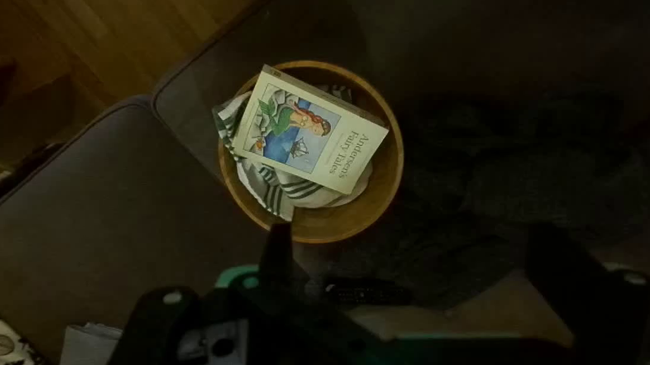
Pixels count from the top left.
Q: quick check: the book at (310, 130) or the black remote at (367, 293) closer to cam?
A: the book
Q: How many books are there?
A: One book.
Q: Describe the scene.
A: A round wooden bowl sits on a dark sofa, holding a striped cloth with a copy of Andersen's Fairy Tales on top. The room is dim, with dark fabric to the right and part of a wooden floor visible at the top left. Dark parts of the gripper show along the bottom edge.
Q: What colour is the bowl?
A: The bowl is a golden brown wood colour.
